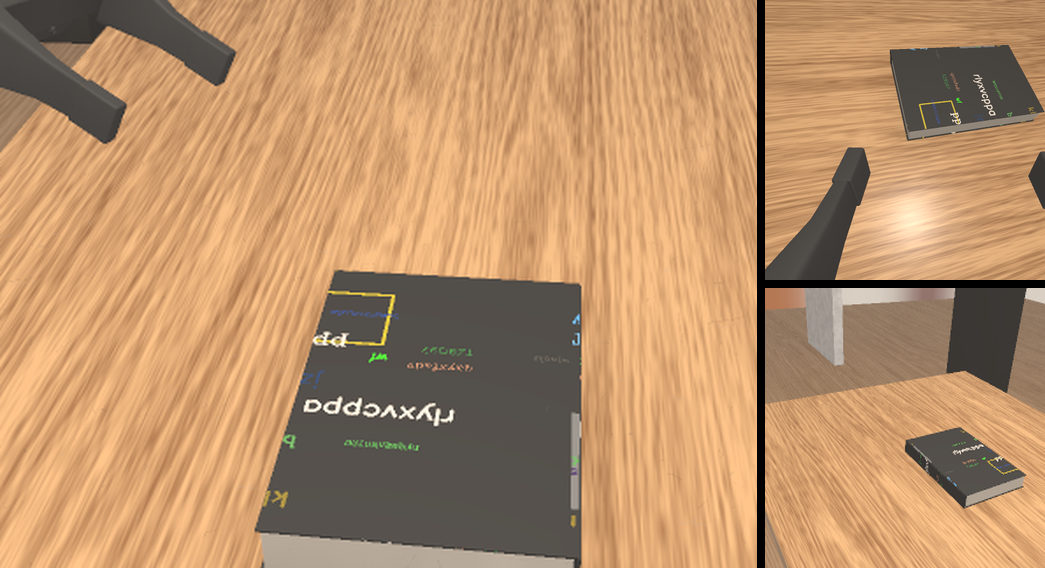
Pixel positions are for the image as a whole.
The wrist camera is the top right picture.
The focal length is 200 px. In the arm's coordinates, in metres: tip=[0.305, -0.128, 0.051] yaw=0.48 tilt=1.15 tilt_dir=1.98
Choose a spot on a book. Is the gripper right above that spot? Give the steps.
Book: at (960, 90)
Spot straight below the gripper: (923, 199)
Offset right in the image: about 0.038 m
Offset up in the image: about 0.127 m
Image right, in the arm's axes = (cos(yaw), sin(yaw)) = (cos(0.48), sin(0.48)) = (0.887, 0.462)
Image up, in the arm's axes = (-sin(yaw), cos(yaw)) = (-0.462, 0.887)
Move = offset right * image right + offset up * image up = 0.038 * (0.887, 0.462) + 0.127 * (-0.462, 0.887) = (-0.025, 0.130) m
Goal = tip + move = (0.305, -0.128) + (-0.025, 0.130) = (0.280, 0.002) m
Length of the move = sqrt((-0.025)^2 + 0.130^2) = 0.132 m
Lined up (within 0.02 m)? 0.132 >= 0.02, so no
